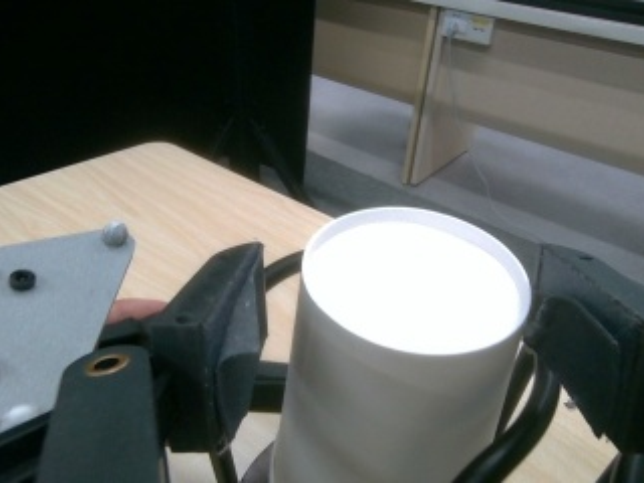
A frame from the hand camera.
closest between pixel (433, 459) and pixel (284, 131): Pixel (433, 459).
closest between pixel (590, 399) and pixel (391, 41): Pixel (590, 399).
pixel (343, 55) z-depth: 6 feet.
sensor-to-pixel (333, 194) distance: 6 feet.
camera depth of pixel (421, 166): 6 feet.
